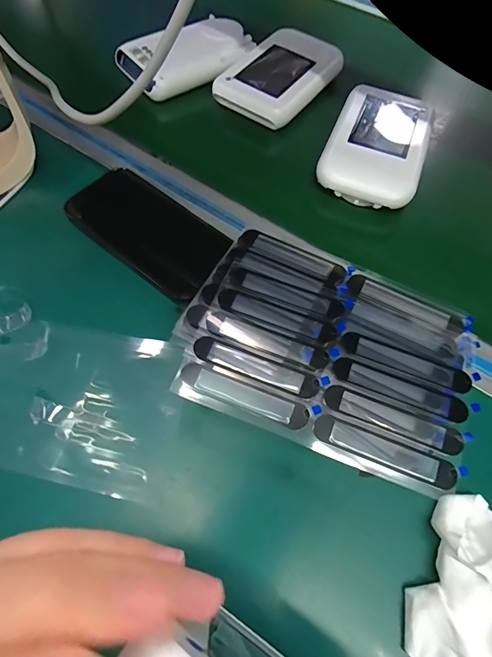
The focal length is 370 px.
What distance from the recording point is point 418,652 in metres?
0.204

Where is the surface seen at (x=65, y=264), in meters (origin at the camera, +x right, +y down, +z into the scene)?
(-0.188, -0.066, 0.390)

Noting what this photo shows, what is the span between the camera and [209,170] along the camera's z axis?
51.2 cm

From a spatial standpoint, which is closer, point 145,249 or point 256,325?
point 256,325

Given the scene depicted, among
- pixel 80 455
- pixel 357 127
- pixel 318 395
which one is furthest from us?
pixel 357 127

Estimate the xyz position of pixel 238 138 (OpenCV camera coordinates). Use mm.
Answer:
(-10, -249, 489)

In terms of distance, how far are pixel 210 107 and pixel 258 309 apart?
0.334 m

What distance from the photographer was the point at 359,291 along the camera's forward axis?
10.25 inches

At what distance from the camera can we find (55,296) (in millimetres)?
397

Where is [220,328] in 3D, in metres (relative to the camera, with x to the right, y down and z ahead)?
(-0.016, 0.000, 0.241)

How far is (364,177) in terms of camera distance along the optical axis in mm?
349

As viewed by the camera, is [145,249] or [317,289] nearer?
[317,289]

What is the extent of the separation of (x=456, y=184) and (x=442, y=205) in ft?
0.137

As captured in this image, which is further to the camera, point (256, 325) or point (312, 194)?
point (312, 194)

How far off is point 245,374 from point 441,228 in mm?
689

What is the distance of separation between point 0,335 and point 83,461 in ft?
0.390

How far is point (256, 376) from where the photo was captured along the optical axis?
0.754 feet

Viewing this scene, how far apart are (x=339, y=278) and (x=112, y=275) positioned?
284mm

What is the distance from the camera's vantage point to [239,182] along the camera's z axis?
0.530 metres

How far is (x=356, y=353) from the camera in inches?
9.26

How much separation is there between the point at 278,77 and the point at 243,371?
0.345 metres

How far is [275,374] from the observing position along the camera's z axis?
0.230 metres

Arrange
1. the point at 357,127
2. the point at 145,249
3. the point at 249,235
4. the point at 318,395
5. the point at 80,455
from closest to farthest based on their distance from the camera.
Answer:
the point at 318,395
the point at 80,455
the point at 249,235
the point at 357,127
the point at 145,249
